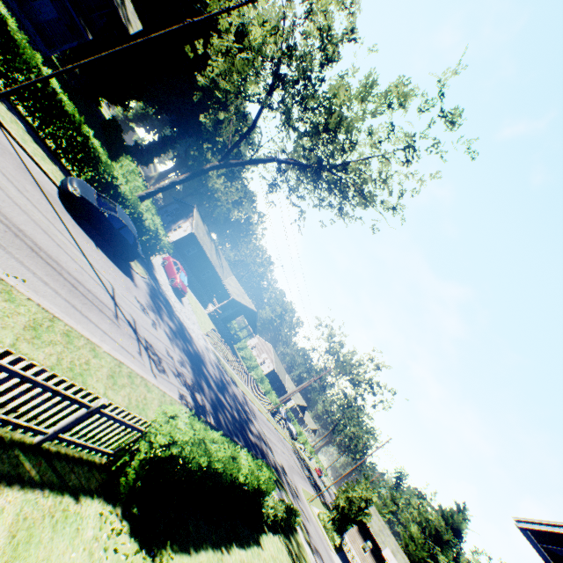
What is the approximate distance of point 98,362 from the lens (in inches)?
317

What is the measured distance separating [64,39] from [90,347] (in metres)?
32.8

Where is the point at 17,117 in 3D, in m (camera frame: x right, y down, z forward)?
(-12.17, -7.55, 12.96)

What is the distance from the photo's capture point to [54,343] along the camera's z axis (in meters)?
6.81

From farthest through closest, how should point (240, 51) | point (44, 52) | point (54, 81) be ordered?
point (240, 51)
point (44, 52)
point (54, 81)

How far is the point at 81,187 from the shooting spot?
13.1 metres

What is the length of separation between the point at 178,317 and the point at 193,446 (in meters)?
16.2

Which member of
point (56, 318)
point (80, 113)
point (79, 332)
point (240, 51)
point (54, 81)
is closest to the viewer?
point (56, 318)

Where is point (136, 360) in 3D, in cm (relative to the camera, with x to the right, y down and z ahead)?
(-555, 302, 1080)

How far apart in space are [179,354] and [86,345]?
344 inches

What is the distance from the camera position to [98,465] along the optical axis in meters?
6.09

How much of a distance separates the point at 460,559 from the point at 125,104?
101m

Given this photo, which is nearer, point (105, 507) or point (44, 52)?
point (105, 507)

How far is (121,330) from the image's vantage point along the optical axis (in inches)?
434

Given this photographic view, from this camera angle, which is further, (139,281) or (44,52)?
(44,52)

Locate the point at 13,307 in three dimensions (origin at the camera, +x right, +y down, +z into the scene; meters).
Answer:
(-5.90, 0.57, 6.20)

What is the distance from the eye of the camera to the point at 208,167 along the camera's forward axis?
68.8 ft

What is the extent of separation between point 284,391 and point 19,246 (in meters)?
72.1

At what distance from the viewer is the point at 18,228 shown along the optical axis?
825 centimetres

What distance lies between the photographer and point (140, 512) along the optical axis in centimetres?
645

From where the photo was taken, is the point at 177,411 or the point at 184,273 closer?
the point at 177,411

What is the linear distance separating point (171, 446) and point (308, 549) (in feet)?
65.3

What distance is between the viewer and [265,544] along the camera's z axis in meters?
12.6
